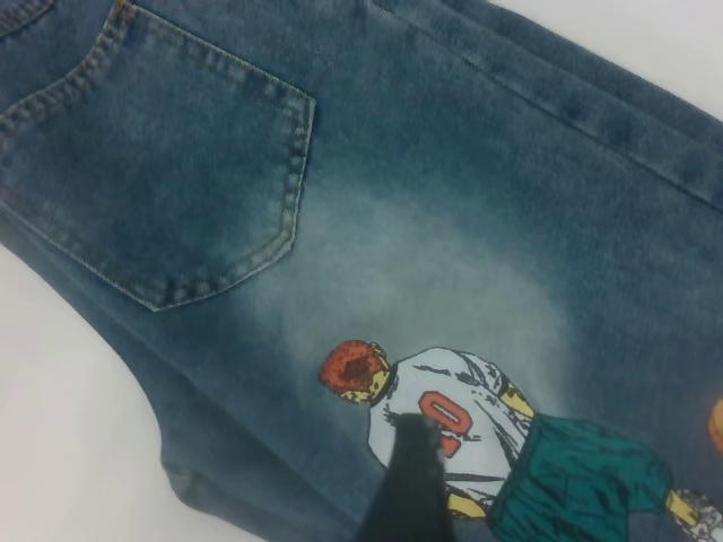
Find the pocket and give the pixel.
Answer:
(170, 169)

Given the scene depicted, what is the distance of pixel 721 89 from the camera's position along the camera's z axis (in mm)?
280

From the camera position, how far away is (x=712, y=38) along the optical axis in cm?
28.5

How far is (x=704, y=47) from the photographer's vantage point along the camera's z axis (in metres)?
0.285
